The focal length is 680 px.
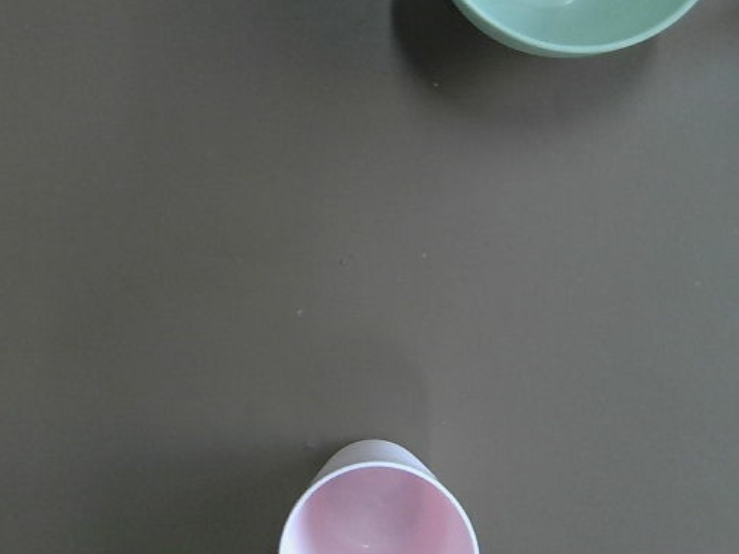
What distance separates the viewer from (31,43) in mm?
342

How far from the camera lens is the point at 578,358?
34.7 centimetres

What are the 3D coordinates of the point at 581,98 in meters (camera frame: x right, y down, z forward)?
(0.107, -0.091, 0.345)

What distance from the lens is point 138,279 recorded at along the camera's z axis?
0.344 meters

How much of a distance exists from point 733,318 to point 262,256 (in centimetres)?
23.9

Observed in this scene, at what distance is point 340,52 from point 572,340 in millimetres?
187

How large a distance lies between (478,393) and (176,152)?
19.5 cm

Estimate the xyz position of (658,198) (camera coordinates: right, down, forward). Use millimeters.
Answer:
(145, -40, 347)

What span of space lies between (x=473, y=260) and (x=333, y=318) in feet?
0.251

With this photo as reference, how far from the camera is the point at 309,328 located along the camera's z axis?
1.134ft

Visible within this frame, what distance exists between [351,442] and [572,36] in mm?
224

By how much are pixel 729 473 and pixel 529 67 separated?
0.743ft

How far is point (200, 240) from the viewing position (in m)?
0.344

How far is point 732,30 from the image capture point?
346 mm

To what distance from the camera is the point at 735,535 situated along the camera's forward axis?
1.144ft

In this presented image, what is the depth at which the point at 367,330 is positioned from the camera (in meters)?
0.346

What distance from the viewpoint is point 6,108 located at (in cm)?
34.2

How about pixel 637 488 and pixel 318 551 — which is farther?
pixel 637 488

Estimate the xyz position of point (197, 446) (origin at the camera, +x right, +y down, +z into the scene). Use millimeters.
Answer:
(-87, 85, 346)
